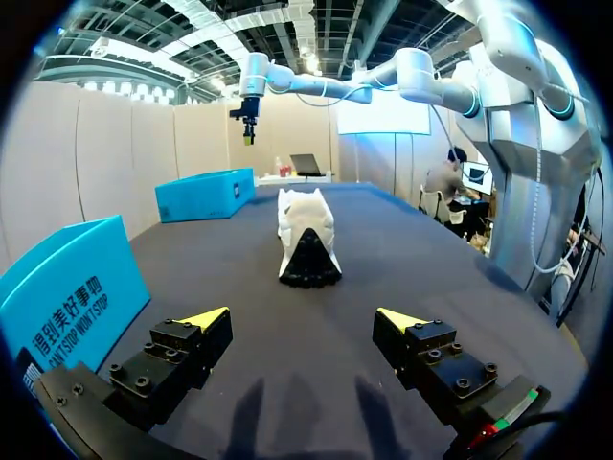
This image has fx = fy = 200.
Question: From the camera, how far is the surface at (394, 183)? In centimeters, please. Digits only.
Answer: 226.2

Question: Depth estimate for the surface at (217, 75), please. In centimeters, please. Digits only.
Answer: 366.4

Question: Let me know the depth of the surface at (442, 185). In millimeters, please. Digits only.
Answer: 1726

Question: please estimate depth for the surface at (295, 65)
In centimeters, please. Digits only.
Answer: 365.4

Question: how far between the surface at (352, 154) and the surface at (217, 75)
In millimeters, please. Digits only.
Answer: 4452

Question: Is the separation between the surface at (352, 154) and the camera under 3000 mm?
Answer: Yes.

